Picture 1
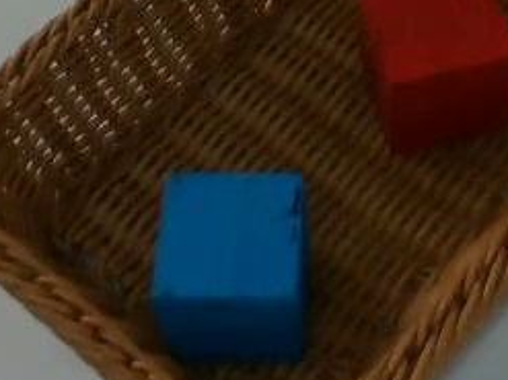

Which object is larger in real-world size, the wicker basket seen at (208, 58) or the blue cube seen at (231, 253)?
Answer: The wicker basket
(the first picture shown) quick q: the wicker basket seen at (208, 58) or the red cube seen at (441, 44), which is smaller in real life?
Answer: The red cube
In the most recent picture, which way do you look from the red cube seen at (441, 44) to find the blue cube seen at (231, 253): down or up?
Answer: Down
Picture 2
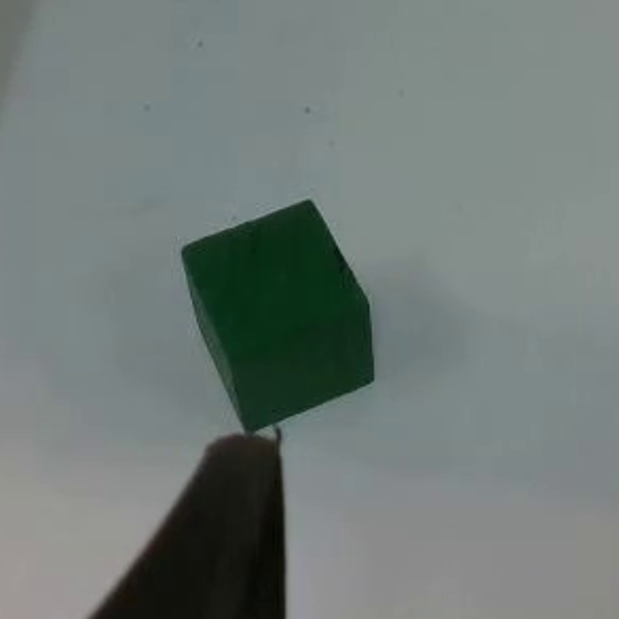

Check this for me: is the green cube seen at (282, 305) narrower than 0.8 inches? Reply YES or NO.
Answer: NO
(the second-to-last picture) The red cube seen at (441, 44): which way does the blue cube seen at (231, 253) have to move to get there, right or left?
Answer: Right
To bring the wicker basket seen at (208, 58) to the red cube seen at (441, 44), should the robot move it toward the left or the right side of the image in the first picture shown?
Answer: Right
